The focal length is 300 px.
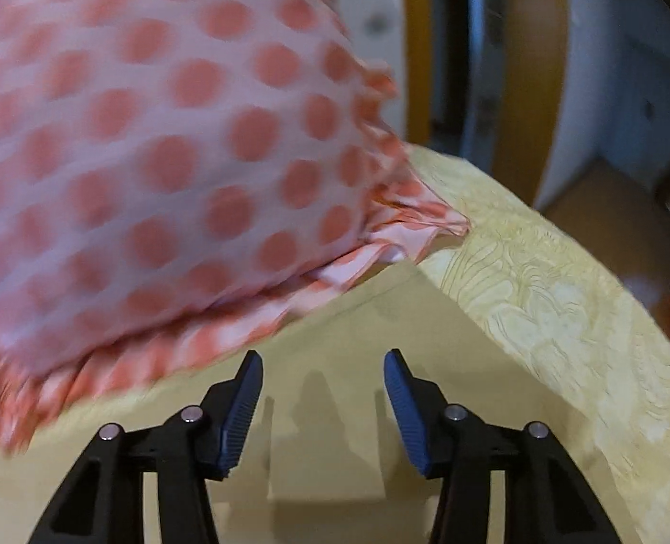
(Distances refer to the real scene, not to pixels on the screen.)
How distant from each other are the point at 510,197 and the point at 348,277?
22.7 centimetres

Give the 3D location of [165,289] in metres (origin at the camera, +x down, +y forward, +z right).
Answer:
(0.011, 0.182, -0.118)

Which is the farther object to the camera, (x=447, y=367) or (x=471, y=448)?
(x=447, y=367)

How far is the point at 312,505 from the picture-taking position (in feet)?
0.40

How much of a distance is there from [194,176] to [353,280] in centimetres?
14.0

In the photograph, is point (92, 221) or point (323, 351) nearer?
point (92, 221)

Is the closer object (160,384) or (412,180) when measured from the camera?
(160,384)

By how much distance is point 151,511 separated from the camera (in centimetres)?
11.3

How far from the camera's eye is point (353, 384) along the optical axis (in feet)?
0.57

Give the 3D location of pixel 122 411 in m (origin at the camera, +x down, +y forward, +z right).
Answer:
(0.103, 0.160, -0.160)

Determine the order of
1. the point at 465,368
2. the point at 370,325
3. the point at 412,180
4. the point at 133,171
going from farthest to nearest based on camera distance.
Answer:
the point at 412,180 → the point at 370,325 → the point at 465,368 → the point at 133,171

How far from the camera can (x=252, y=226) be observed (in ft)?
0.61

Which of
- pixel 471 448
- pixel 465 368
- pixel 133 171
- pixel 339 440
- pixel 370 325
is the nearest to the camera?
pixel 471 448

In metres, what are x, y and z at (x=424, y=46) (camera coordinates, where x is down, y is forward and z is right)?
(-0.390, 0.380, 0.157)

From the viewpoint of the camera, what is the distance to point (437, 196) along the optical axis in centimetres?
29.3

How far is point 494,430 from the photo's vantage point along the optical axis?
0.07 metres

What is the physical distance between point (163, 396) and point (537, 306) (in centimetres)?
29.6

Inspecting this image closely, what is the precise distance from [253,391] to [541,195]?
1.78 metres

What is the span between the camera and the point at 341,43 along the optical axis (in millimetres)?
149

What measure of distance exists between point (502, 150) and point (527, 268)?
1.43 metres

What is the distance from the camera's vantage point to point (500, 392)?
0.16 meters

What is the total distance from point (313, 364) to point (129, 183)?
16.0 cm

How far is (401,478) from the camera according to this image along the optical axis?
0.427ft
